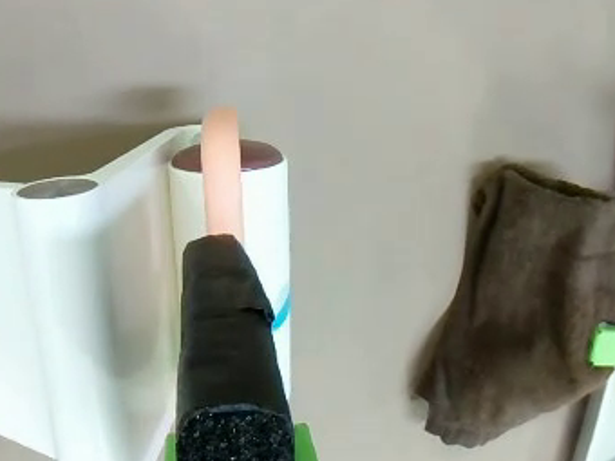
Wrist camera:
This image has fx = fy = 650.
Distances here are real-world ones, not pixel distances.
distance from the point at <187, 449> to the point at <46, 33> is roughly 7.4 in
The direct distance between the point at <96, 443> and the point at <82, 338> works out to 1.4 in.
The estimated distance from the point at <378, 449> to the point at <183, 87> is 9.8 in.
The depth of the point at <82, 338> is 6.9 in.
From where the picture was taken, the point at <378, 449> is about 15.2 in away.
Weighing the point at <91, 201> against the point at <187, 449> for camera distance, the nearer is the point at <187, 449>.
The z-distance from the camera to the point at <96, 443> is 7.3 in.
